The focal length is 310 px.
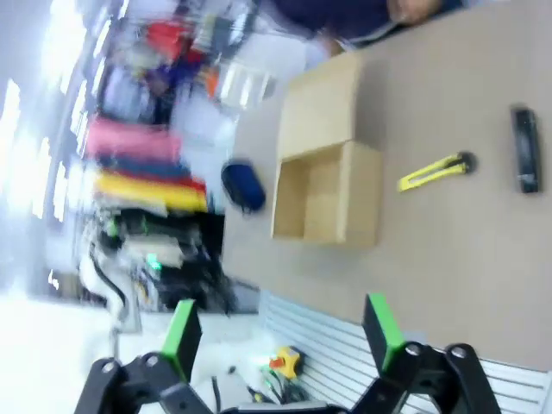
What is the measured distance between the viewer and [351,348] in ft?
2.44

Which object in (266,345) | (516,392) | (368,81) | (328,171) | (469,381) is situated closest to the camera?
(469,381)

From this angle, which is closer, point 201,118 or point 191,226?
point 191,226

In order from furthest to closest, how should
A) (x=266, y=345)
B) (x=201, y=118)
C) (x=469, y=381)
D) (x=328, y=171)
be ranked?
(x=201, y=118), (x=266, y=345), (x=328, y=171), (x=469, y=381)

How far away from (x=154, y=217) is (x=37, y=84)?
2980mm

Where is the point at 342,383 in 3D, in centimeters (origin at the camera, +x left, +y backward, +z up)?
(-17.9, -74.7, -45.8)

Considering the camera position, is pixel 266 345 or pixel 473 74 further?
pixel 266 345

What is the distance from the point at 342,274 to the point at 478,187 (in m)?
0.33

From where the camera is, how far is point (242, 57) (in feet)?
11.42

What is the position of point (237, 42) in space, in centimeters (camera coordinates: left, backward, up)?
(51.6, -369.5, 226.4)

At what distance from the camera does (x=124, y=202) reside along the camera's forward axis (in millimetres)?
1838

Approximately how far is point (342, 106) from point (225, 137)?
1.25m

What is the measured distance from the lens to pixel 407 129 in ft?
1.72

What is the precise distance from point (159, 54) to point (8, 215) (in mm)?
2855

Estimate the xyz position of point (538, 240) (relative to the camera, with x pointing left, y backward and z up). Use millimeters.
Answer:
(-347, -308, -35)

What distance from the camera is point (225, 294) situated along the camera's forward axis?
11.055 ft

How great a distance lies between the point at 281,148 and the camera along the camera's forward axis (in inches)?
28.62

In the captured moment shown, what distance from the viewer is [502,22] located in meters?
0.35

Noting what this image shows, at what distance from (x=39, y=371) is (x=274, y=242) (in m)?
1.37

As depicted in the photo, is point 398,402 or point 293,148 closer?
point 398,402

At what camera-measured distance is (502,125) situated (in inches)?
14.46

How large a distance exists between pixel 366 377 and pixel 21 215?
453.8 centimetres

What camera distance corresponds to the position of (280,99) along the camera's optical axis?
92.6 centimetres
